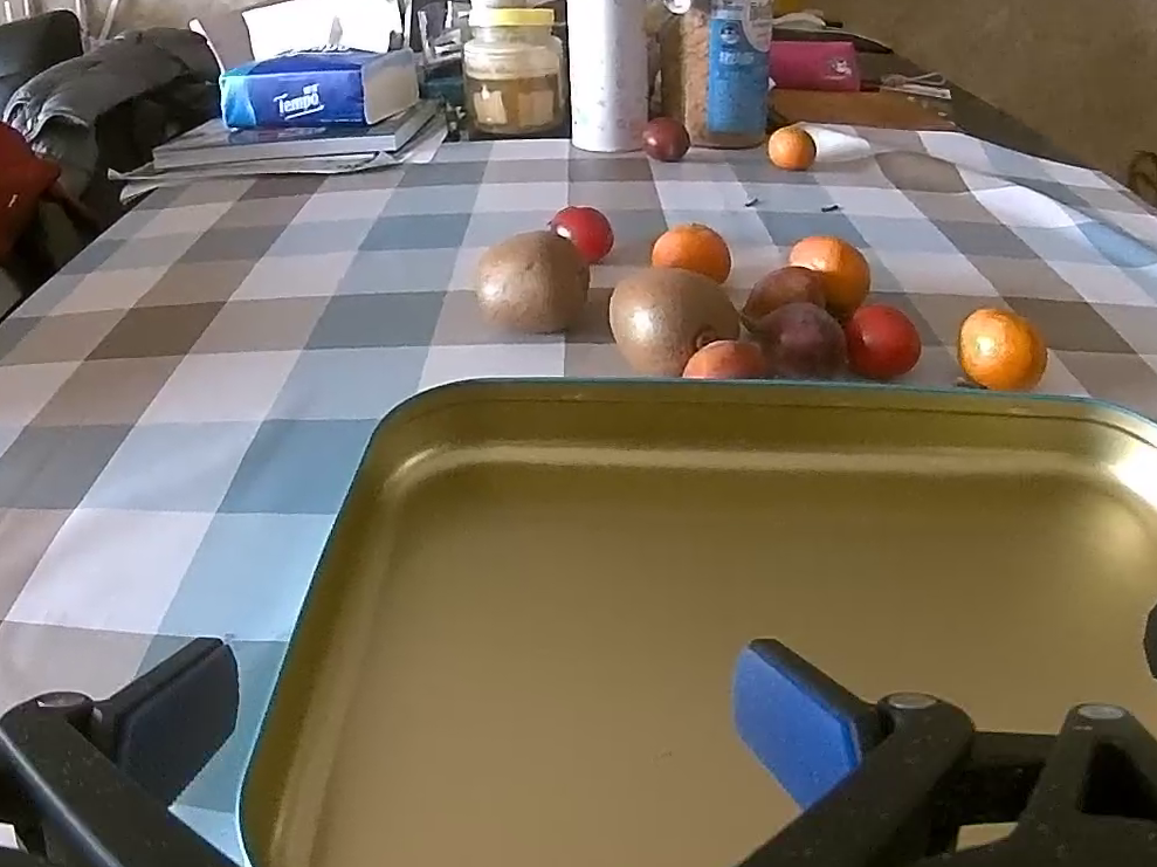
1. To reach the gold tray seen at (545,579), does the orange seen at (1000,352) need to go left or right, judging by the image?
Left
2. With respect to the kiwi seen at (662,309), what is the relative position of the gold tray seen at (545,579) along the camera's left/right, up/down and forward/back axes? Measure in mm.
Left: 54 millimeters; down: 101 millimeters; back: 76 millimeters
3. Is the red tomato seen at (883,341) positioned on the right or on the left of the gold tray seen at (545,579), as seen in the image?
Right
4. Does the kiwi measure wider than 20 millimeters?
Yes
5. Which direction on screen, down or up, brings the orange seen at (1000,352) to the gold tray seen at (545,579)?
Down
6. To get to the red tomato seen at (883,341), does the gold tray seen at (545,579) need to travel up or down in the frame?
Up
